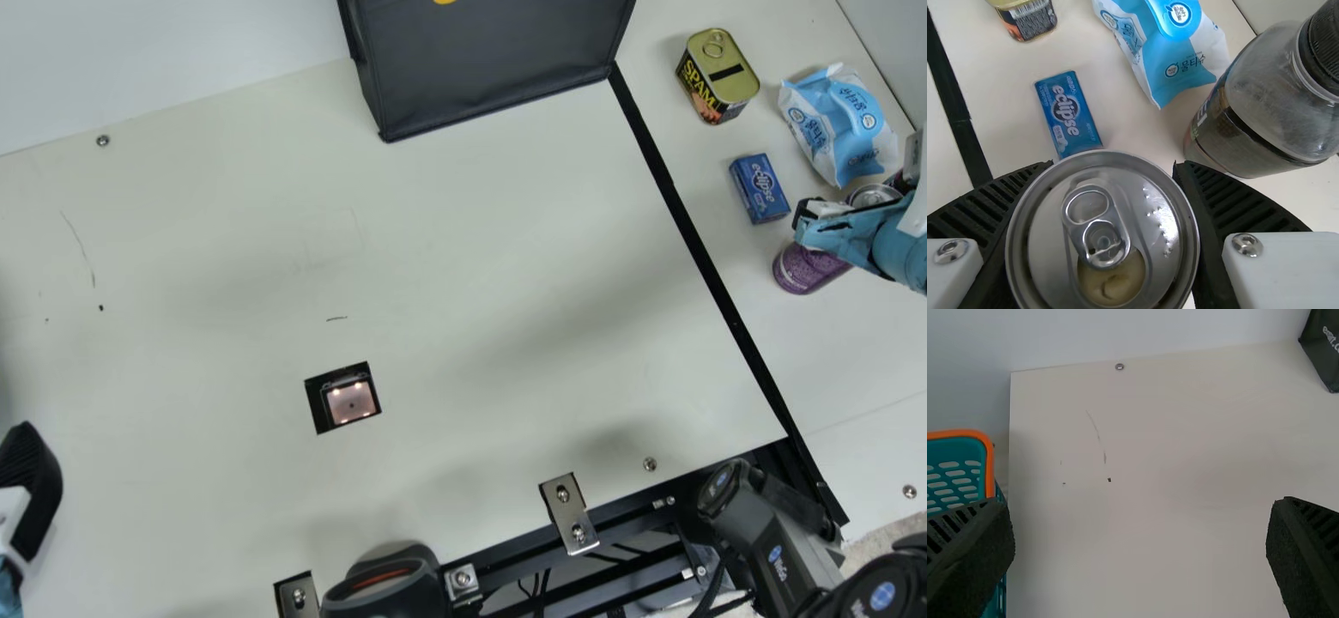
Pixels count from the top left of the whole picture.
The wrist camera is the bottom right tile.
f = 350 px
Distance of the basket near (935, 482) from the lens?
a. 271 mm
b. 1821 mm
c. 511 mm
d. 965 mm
c
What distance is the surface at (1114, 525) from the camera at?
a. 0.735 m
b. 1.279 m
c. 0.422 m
c
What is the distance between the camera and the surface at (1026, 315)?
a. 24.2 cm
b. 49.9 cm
b
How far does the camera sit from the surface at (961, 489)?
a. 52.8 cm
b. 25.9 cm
a
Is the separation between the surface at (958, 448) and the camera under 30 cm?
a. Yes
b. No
b
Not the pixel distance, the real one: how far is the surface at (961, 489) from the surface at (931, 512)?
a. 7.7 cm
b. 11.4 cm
a
